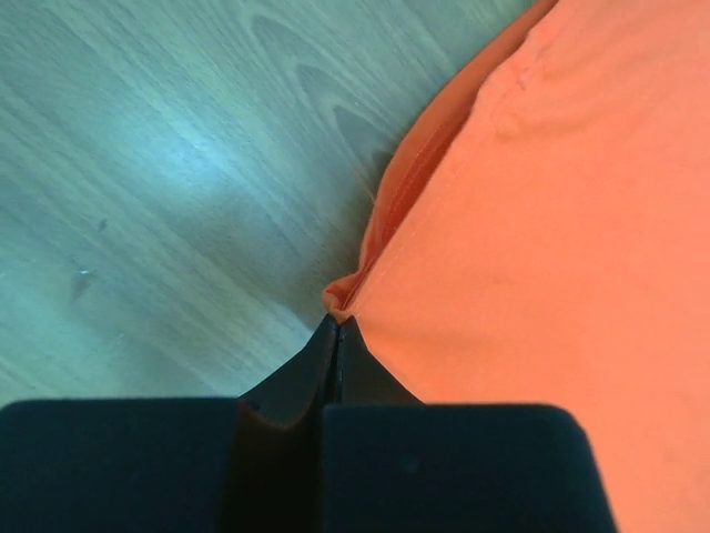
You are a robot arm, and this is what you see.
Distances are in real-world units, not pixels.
Operator: Compute the norm of the vector from the spot at (213,129) to the spot at (594,279).
Robot: about 9 inches
Operator: Could you estimate how far the spot at (569,69) is from the camera?
Robot: about 9 inches
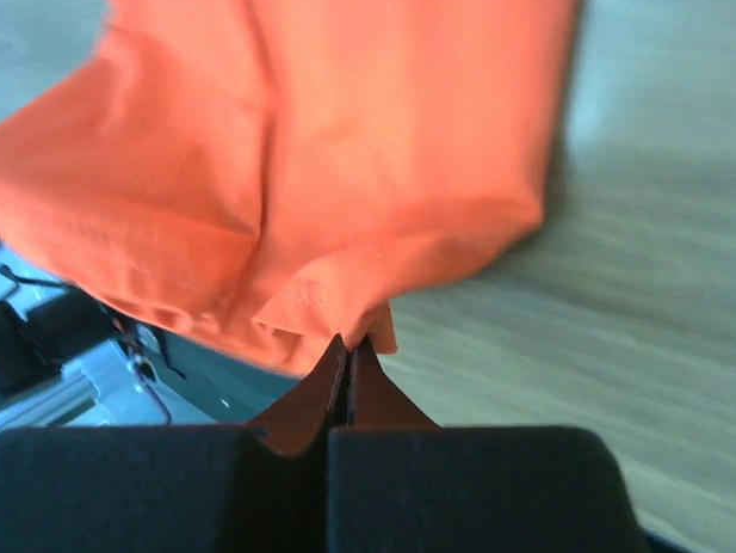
Operator: Compute the norm of the vector from the spot at (478,292) to the spot at (515,100).
Robot: about 3 inches
Operator: Could you estimate how far the spot at (364,421) is from the camera?
Robot: about 3 inches
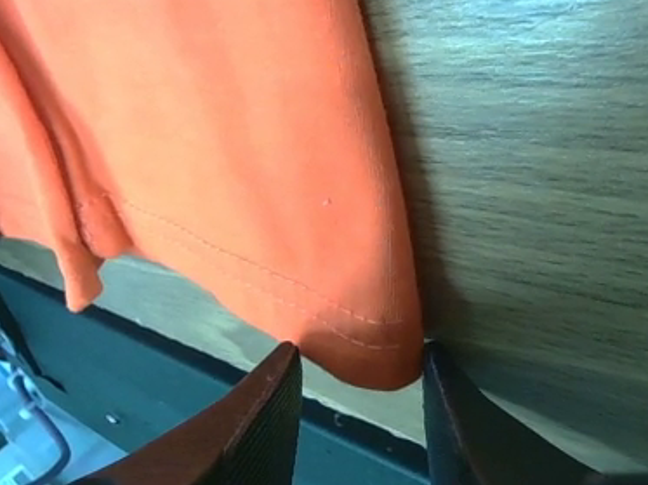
Operator: Compute the norm of the vector from the spot at (218,430) to the spot at (105,275).
Robot: about 7 inches
Operator: Could you estimate how far the spot at (75,2) is from the camera?
Robot: about 6 inches
